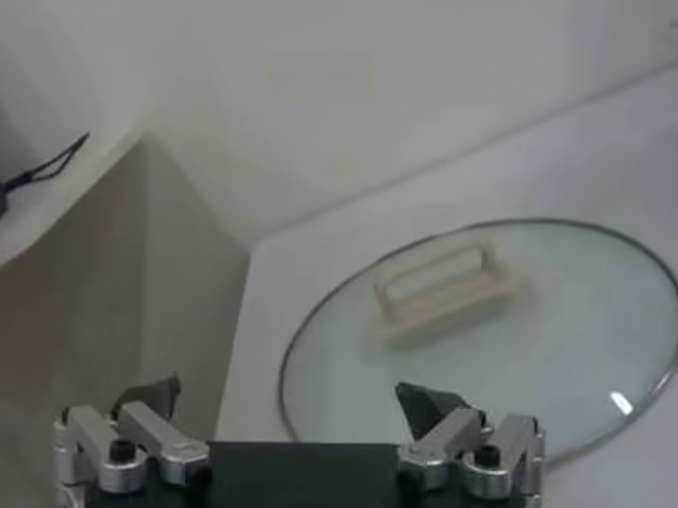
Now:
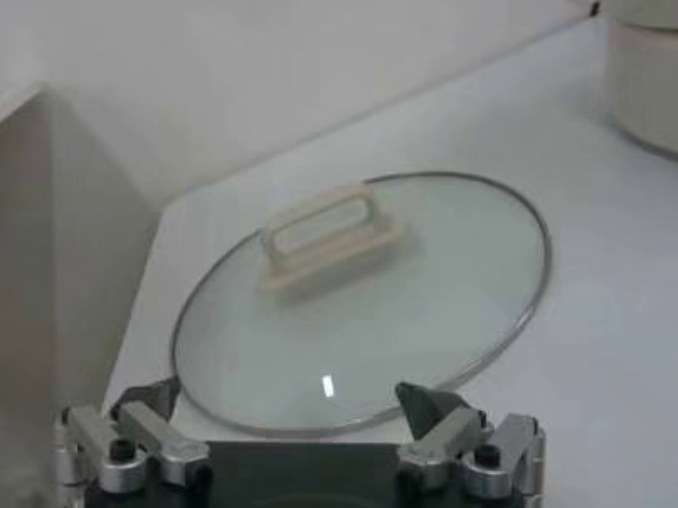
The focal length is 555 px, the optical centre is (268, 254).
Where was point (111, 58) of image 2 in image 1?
[209, 105]
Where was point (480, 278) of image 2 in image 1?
[607, 331]
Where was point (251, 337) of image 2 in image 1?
[363, 383]
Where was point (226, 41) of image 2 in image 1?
[319, 87]
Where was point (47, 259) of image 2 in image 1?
[139, 296]
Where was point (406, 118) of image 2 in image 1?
[501, 160]
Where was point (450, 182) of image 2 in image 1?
[559, 228]
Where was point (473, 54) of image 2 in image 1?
[569, 95]
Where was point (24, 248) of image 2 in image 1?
[118, 284]
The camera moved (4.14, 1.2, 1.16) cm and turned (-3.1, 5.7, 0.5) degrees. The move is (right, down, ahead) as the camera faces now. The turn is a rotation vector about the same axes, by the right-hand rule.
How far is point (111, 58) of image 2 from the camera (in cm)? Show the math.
Same point in image 1: (209, 105)
Lens distortion: small
With the camera's turn undone = (209, 105) rotated by (3.1, -5.7, -0.5) degrees = (149, 70)
Disparity in x = 149 - 111 = 38 px
Pixels from centre = 149 - 268 = -119 px
Depth = (focal length · move right - pixels from centre · move ahead) / disparity = (555 · 4.14 - (-119) · 1.16) / 38 = (2297.7 - (-138.04)) / 38 = 2435.74 / 38 = 64.1 cm
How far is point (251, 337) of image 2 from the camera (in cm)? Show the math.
Same point in image 1: (363, 383)
Lens distortion: small
With the camera's turn undone = (363, 383) rotated by (3.1, -5.7, -0.5) degrees = (307, 350)
Disparity in x = 307 - 251 = 56 px
Pixels from centre = 307 - 268 = 39 px
Depth = (focal length · move right - pixels from centre · move ahead) / disparity = (555 · 4.14 - 39 · 1.16) / 56 = (2297.7 - 45.24) / 56 = 2252.46 / 56 = 40.2 cm
